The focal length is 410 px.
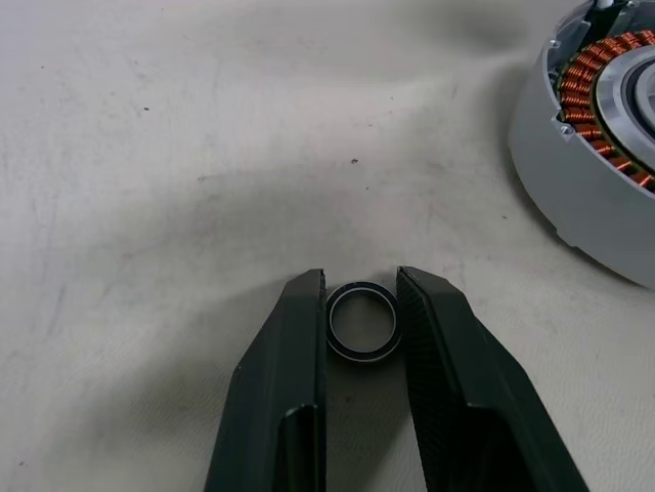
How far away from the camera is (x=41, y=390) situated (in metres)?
0.093

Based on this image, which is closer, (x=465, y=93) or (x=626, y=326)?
(x=626, y=326)

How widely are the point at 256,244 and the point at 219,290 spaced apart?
0.053 ft

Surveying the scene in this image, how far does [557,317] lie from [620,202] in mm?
31

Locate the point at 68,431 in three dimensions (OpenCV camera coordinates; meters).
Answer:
(-0.057, 0.041, 0.088)

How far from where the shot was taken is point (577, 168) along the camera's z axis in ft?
0.306

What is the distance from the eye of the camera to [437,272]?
10.6cm

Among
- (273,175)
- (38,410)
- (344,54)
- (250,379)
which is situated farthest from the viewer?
(344,54)

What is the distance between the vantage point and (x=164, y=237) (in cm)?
11.3

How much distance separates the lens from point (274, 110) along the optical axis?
13.8 cm

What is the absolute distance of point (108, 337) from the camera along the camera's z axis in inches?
3.88

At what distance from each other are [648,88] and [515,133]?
3.4cm

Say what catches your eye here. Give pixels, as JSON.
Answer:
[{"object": "small metal ring", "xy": [360, 321]}]

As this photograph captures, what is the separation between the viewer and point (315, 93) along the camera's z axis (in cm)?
14.1

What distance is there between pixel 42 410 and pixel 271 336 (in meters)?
0.061

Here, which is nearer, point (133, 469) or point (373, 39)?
point (133, 469)

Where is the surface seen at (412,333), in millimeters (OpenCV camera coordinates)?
(19, 19, 85)

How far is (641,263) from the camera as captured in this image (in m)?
0.094
